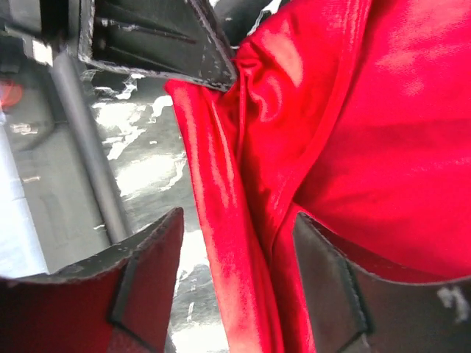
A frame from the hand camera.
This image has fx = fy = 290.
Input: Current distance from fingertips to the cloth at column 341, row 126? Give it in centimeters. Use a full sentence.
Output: The cloth at column 341, row 126 is located 7.7 cm from the end effector's fingertips.
